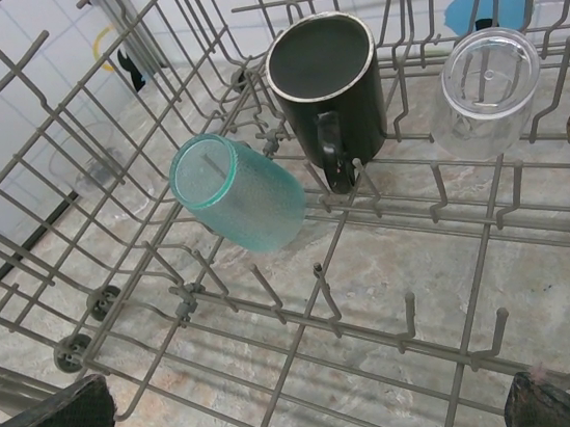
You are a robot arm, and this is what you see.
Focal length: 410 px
> Distance of the black mug @ <322, 71> from the lens?
I'd say 11.2 in.
> The black mug @ <322, 71> — how wide is it in reality?
I'd say 2.8 in.
> Sanity check: how long is the black mug @ <322, 71> really?
4.7 in, roughly.
